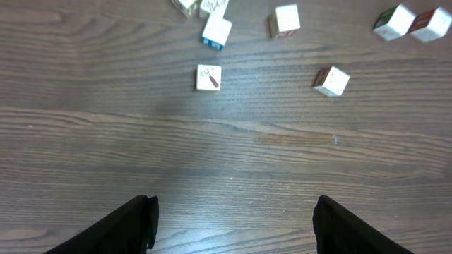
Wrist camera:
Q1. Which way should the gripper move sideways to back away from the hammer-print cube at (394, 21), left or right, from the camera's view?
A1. left

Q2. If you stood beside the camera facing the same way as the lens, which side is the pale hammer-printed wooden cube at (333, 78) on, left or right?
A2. right

